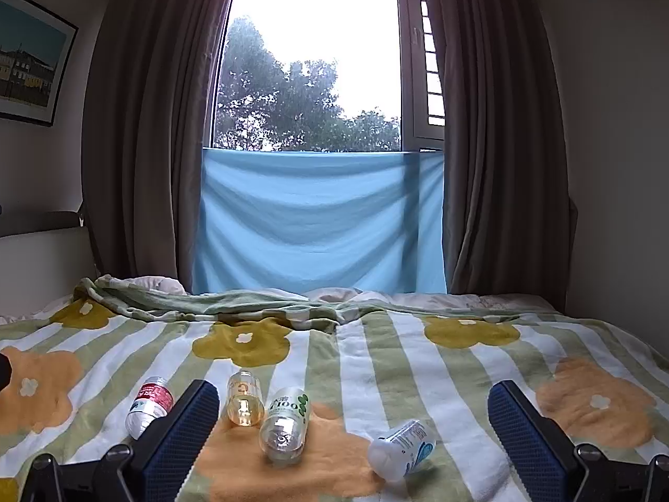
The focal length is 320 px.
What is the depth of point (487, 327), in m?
0.75
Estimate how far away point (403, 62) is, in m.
1.17
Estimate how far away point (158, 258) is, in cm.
107.5
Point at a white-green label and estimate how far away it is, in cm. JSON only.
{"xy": [288, 403], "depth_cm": 44.4}
